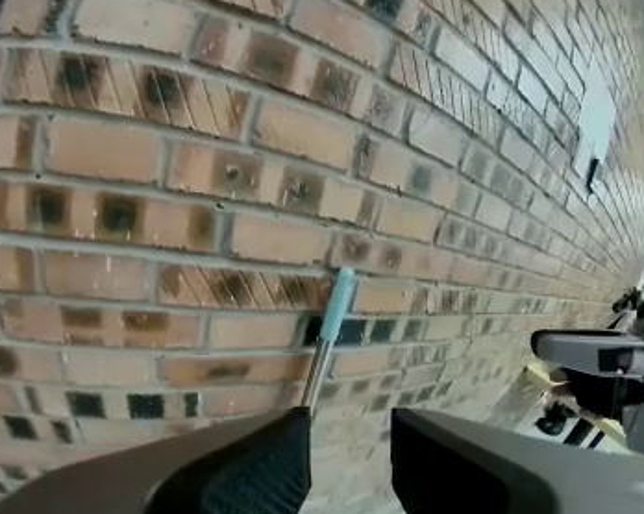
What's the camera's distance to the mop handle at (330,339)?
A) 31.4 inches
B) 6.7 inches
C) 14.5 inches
C) 14.5 inches
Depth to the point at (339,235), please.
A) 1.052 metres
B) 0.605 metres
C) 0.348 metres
C) 0.348 metres
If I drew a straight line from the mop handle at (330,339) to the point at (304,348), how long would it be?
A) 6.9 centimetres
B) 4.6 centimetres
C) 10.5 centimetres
B) 4.6 centimetres
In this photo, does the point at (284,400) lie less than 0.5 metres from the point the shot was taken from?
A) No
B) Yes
B) Yes
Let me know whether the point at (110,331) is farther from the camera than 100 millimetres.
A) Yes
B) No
A) Yes
